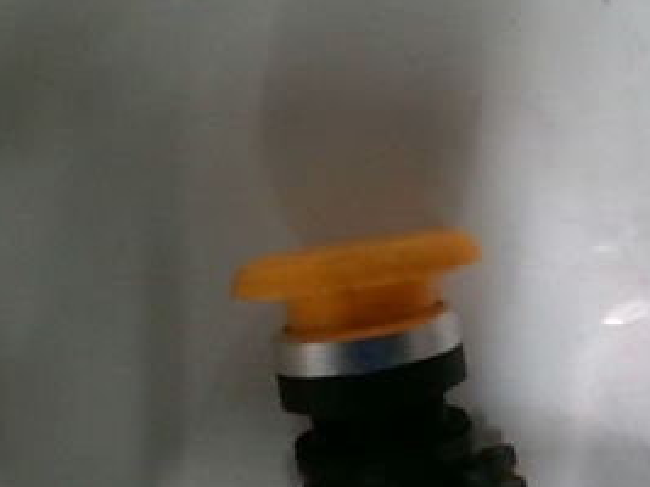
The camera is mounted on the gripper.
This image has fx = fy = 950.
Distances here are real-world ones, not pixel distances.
<question>Please give distance of point [524, 293] from point [612, 420]. Reply in plain English.</question>
<answer>Roughly 2.8cm.</answer>
<question>How long would a straight line from point [161, 424] to point [57, 298] be? Reply in plain English.</question>
<answer>Around 2.9cm, point to point.</answer>
<question>From the camera, how far is point [524, 293]? Reply in plain English.</question>
<answer>16.6cm, roughly.</answer>
<question>How far would I have to move to get from point [619, 373] to point [227, 456] in a straight line? Reply in plain English.</question>
<answer>approx 7.2cm</answer>
<question>does the camera sit more than 40cm from point [62, 466]</question>
<answer>no</answer>
<question>camera to point [227, 456] distance pls
Reply in plain English.</question>
<answer>17.1cm.</answer>
<question>What's the camera's distance to point [619, 373]? Reply in plain English.</question>
<answer>It's roughly 16.4cm from the lens.</answer>
